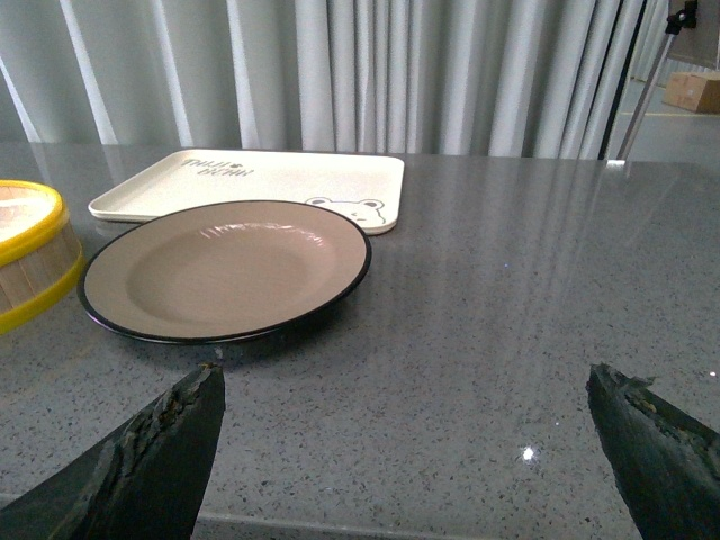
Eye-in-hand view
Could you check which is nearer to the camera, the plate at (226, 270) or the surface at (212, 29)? The plate at (226, 270) is nearer.
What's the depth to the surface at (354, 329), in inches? I'd say 14.1 in.
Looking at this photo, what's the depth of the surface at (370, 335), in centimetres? That's 35.0 cm.
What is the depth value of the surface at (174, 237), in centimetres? Around 41.2 cm.
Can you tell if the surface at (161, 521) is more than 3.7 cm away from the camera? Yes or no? Yes.
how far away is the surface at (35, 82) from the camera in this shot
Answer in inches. 31.8 in.
